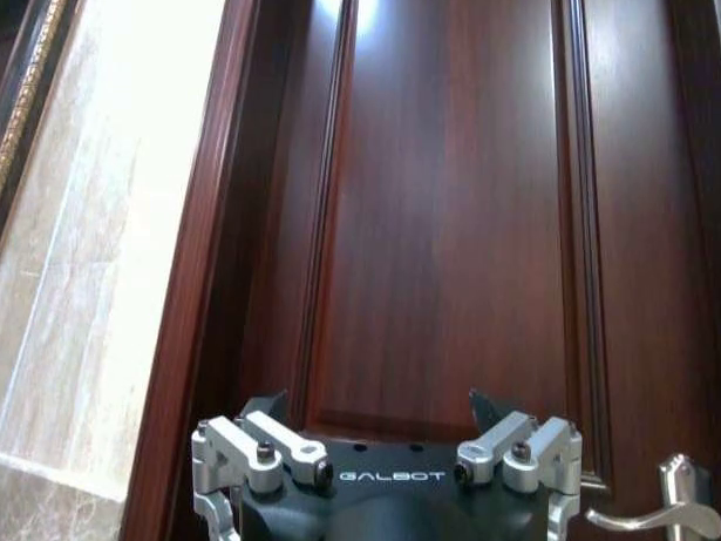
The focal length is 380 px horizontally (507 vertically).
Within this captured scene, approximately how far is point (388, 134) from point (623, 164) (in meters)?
0.358

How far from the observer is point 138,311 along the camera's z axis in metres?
0.656

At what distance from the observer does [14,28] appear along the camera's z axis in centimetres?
132.2

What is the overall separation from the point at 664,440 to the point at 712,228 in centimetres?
19.5

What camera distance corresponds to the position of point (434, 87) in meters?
0.674

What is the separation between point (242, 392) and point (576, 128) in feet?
2.001

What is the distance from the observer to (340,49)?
0.779 metres

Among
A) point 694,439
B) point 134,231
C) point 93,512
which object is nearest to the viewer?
point 694,439

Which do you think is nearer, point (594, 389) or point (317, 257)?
point (594, 389)

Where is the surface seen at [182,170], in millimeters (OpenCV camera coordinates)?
(-342, -143, 721)

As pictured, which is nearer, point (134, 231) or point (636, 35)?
point (636, 35)

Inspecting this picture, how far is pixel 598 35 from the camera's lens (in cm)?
58.6

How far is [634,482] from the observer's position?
0.432 metres

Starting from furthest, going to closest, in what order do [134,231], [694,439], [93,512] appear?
1. [134,231]
2. [93,512]
3. [694,439]

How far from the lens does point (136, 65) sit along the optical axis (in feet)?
2.848

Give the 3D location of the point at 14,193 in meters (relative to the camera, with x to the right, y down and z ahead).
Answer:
(-0.662, -0.111, 0.718)

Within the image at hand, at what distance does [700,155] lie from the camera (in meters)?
0.469

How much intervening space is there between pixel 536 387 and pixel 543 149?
269 mm

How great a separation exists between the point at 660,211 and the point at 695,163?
5.5cm

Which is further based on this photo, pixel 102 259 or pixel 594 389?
pixel 102 259

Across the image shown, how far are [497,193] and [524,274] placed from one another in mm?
105

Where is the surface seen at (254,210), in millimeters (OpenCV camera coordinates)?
(-197, -83, 700)

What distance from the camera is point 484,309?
0.543 metres
